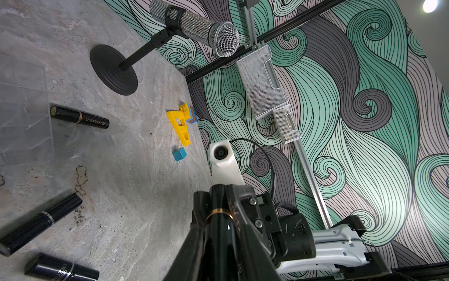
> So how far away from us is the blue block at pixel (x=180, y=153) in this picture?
roughly 50.0 cm
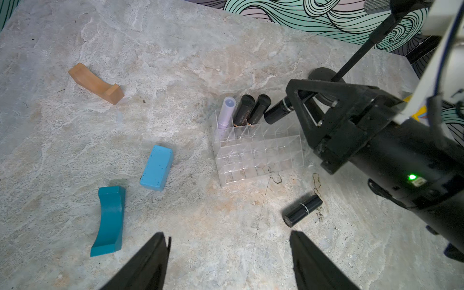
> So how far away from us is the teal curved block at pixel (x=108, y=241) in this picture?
roughly 19.7 cm
